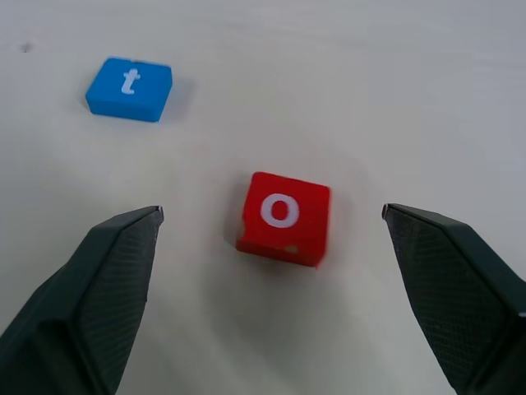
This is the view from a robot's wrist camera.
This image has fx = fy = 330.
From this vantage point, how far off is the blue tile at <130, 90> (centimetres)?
15.6 centimetres

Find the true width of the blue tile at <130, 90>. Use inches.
1.4 inches

